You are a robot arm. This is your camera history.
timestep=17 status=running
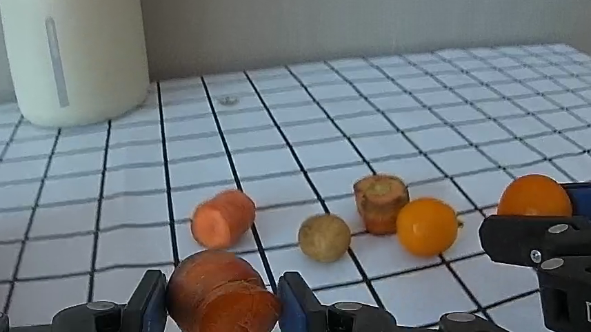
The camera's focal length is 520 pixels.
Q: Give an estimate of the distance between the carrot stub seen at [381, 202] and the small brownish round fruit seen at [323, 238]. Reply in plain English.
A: Around 4.4 centimetres.
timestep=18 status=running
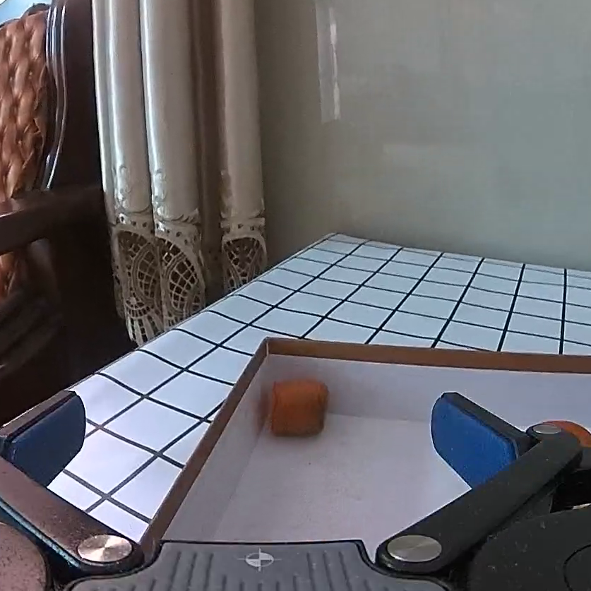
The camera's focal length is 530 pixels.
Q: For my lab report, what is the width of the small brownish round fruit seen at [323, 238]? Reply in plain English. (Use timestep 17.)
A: Approximately 2.8 centimetres.
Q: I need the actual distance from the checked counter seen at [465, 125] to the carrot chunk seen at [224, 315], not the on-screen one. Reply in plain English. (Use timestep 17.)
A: Roughly 34.5 centimetres.
